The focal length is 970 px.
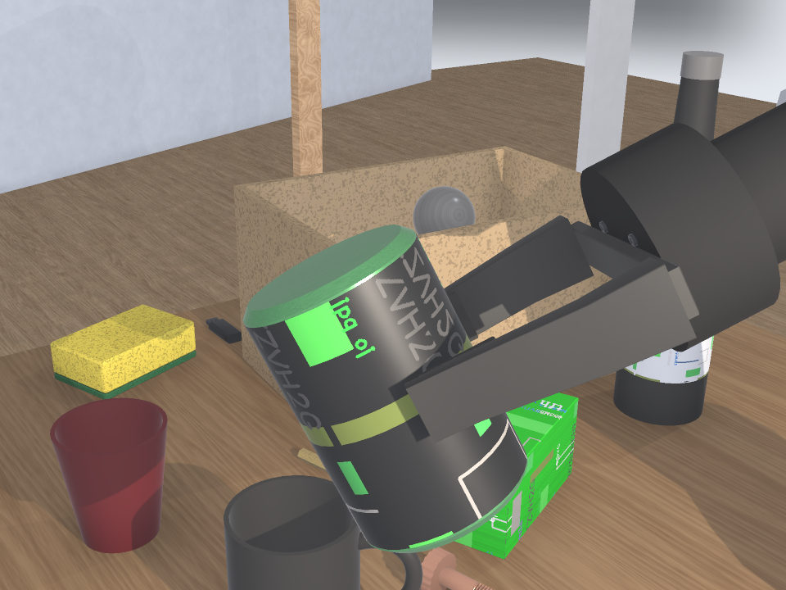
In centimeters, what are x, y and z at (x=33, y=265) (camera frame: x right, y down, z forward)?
(-111.5, -9.0, 302.5)

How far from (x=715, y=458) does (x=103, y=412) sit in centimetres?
46.9

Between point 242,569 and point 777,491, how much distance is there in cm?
42.0

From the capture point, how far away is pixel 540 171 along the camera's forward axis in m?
0.952

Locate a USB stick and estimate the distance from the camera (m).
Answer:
[224, 330], 0.960 m

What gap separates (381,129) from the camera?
15.709 ft

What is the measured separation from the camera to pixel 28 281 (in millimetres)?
2906

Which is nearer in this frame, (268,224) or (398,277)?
(398,277)

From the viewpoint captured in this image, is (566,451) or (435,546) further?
(566,451)

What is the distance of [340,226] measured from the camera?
925 millimetres

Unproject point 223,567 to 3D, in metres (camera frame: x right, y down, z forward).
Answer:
(-0.111, 0.179, 0.642)

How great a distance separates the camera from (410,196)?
95.6 cm

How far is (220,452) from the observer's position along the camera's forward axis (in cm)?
77.2

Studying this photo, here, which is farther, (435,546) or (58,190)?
(58,190)

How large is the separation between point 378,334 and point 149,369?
1.911 ft

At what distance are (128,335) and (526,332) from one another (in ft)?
2.045

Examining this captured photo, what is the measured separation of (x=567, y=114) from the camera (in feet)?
16.970

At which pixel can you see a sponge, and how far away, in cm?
(123, 351), 85.5 cm

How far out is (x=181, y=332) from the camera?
2.967 ft
